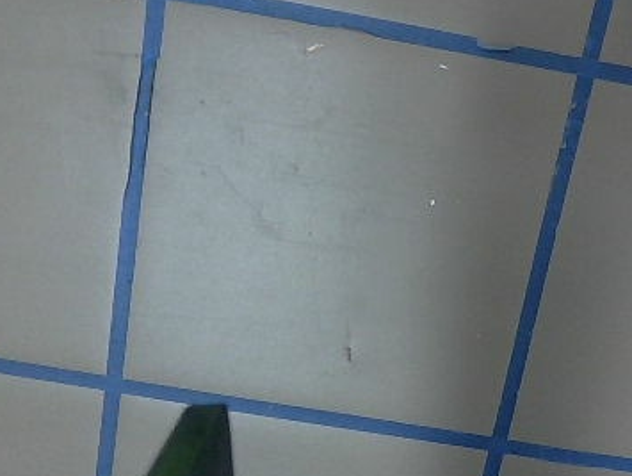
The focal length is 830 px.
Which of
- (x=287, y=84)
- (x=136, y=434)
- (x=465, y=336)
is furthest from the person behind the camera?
(x=136, y=434)

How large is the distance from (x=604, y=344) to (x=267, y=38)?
26.8 centimetres

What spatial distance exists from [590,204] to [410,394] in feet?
0.525

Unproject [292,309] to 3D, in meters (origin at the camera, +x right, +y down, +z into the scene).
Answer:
(-0.013, 0.042, 0.505)

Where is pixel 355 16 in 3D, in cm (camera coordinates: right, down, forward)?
(2.1, -12.1, 45.3)

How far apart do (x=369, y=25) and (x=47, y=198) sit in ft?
0.688

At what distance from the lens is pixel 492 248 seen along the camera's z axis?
18.98 inches

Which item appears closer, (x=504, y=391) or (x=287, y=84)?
(x=287, y=84)

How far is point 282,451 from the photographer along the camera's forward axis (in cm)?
53.3

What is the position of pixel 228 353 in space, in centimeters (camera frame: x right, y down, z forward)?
(-5.2, 7.0, 51.7)

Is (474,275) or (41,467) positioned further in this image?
(41,467)

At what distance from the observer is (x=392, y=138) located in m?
0.470

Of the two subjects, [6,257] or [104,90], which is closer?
[104,90]

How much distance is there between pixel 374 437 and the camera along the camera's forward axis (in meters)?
0.524

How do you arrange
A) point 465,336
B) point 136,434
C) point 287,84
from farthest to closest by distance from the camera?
point 136,434 > point 465,336 > point 287,84

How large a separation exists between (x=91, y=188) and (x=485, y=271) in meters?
0.232

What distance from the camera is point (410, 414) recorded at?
51.8 cm

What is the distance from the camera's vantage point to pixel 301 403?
52.3 cm

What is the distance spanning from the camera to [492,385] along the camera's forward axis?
50.7cm

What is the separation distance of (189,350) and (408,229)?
153mm

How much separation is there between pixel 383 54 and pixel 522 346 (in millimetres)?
194

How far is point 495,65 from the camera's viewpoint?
0.452m

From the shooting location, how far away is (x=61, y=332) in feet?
1.719
